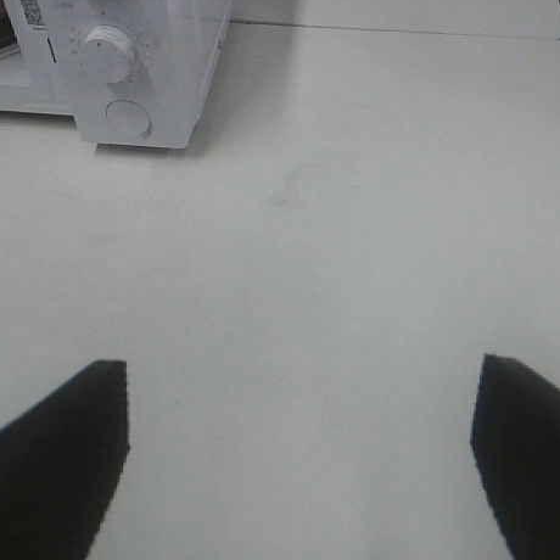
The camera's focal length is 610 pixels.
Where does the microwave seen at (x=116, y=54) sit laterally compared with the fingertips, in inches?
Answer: Approximately 5.0 in to the left.
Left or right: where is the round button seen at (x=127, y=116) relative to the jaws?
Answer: My answer: left.
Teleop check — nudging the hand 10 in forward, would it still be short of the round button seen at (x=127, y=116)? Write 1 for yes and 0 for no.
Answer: 1
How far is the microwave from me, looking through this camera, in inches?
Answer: The microwave sits about 17.3 in away.
